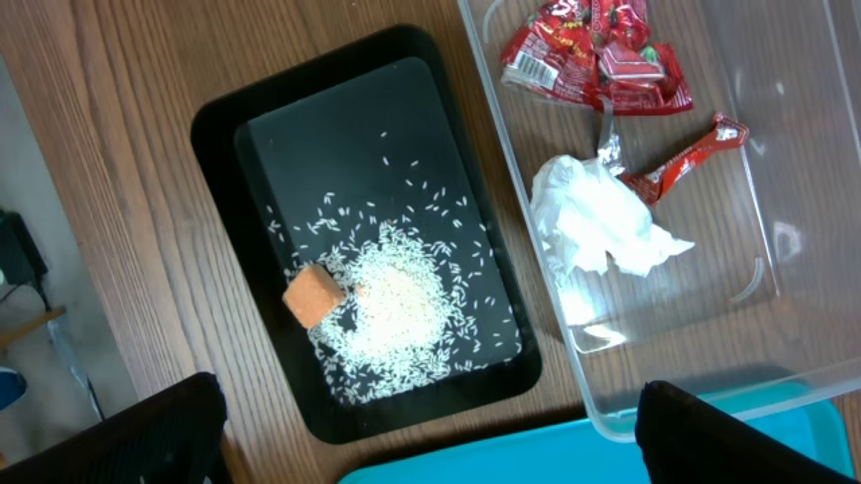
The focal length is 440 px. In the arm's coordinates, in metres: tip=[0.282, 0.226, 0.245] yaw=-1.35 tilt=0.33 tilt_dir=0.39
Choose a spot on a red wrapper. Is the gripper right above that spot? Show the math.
Red wrapper: pixel (579, 55)
Where the gripper would land: (450, 245)
Error right in the picture ≈ 0.087 m
Error up in the picture ≈ 0.135 m
Picture right, in the arm's axes = (cos(yaw), sin(yaw)) = (cos(-1.35), sin(-1.35)) = (0.219, -0.976)
Picture up, in the arm's axes = (-sin(yaw), cos(yaw)) = (0.976, 0.219)
Move = error right × picture right + error up × picture up = 0.087 × (0.219, -0.976) + 0.135 × (0.976, 0.219) = (0.151, -0.055) m
Target = tip + move = (0.282, 0.226) + (0.151, -0.055) = (0.433, 0.171) m
Distance to move = √(0.151² + (-0.055)²) = 0.161 m
Lined up (within 0.02 m)? 0.161 ≥ 0.02, so no
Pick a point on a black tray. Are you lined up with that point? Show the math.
Black tray: pixel (267, 152)
Where the gripper would land: (450, 245)
Error right in the picture ≈ -0.145 m
Error up in the picture ≈ 0.071 m
Picture right, in the arm's axes = (cos(yaw), sin(yaw)) = (cos(-1.35), sin(-1.35)) = (0.219, -0.976)
Picture up, in the arm's axes = (-sin(yaw), cos(yaw)) = (0.976, 0.219)
Move = error right × picture right + error up × picture up = -0.145 × (0.219, -0.976) + 0.071 × (0.976, 0.219) = (0.038, 0.157) m
Target = tip + move = (0.282, 0.226) + (0.038, 0.157) = (0.320, 0.383) m
Distance to move = √(0.038² + 0.157²) = 0.162 m
Lined up (within 0.02 m)? 0.162 ≥ 0.02, so no
